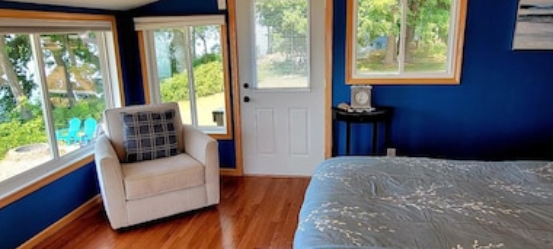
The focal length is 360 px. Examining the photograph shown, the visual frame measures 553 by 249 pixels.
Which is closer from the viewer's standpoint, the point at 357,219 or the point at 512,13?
the point at 357,219

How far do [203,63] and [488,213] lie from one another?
283cm

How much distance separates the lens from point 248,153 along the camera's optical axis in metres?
3.72

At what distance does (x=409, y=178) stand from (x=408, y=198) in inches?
9.5

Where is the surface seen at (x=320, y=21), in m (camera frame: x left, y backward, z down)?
(-0.41, -3.26, -0.94)

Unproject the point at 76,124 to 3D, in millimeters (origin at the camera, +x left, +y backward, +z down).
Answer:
(1714, -3165, -2)

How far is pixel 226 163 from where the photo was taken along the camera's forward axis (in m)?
3.79

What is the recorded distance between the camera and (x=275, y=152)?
366 cm

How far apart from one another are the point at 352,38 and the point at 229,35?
3.78 feet

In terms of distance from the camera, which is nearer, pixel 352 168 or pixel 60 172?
pixel 352 168

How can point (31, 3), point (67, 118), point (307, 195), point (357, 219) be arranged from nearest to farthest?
point (357, 219) < point (307, 195) < point (31, 3) < point (67, 118)

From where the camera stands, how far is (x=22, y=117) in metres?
2.66

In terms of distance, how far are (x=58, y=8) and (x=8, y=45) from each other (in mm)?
493

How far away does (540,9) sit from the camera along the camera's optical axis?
286cm

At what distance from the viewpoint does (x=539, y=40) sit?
292 cm

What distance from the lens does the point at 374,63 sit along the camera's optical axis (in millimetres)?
3310

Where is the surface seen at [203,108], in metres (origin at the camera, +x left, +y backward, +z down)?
(0.75, -3.76, -0.17)

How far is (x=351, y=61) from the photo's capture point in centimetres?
329

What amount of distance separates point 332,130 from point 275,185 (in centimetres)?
76

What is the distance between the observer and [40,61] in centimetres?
276

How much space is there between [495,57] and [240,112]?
233 centimetres

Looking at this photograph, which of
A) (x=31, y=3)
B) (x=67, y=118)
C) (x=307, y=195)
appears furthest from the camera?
(x=67, y=118)

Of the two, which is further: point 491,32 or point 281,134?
point 281,134
